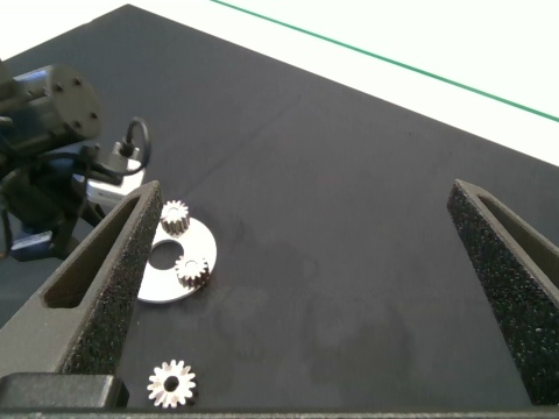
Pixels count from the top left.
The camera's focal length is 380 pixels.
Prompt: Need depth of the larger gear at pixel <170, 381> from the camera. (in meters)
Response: Approximately 0.411 m

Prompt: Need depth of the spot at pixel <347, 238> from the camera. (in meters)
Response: Approximately 0.555 m

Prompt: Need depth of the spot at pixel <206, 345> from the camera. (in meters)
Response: Approximately 0.450 m

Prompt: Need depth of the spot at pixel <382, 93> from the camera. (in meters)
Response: Approximately 0.785 m

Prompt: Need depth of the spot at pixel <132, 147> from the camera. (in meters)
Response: Approximately 0.374 m

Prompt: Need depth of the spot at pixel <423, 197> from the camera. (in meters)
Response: Approximately 0.608 m

